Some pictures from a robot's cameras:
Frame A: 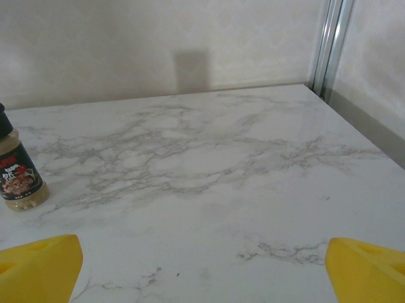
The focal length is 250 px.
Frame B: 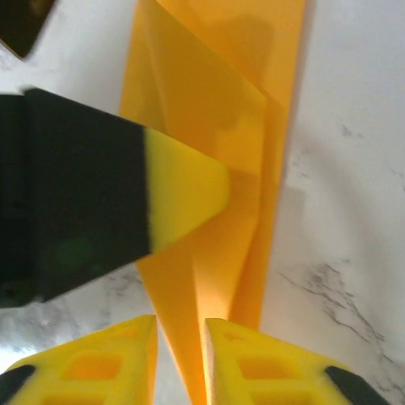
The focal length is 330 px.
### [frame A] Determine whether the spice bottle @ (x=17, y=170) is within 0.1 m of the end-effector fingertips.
No

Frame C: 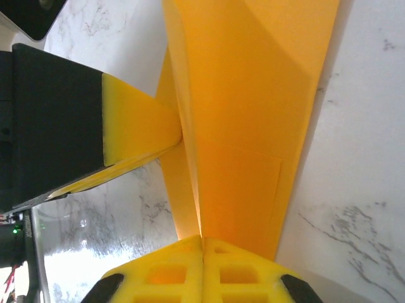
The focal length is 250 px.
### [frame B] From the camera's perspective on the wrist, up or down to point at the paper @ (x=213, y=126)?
Camera frame says up.

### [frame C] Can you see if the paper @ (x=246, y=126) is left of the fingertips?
No

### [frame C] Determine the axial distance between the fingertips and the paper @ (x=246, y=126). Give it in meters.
0.022 m from the fingertips.

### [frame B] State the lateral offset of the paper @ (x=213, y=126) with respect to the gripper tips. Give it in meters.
0.012 m to the right or so.

